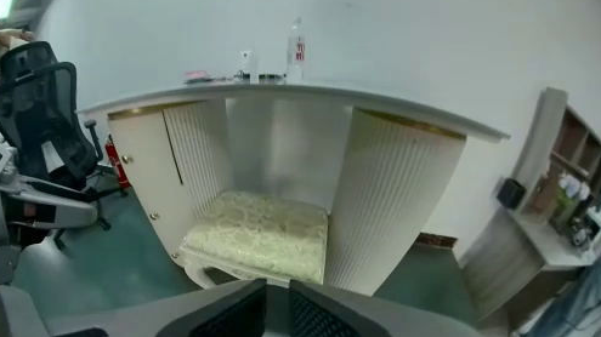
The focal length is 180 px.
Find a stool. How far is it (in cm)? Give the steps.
Position in the image: (258, 232)
Edge pixels: (183, 240), (325, 240)
Apparent span = 325 - 183 = 142 px
Real span ≈ 34.9 cm
Depth = focal length · real span / apparent span = 180 · 34.9 / 142 = 44.2 cm
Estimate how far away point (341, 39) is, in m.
0.53
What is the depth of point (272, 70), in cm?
65.6
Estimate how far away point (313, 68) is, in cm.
61.5
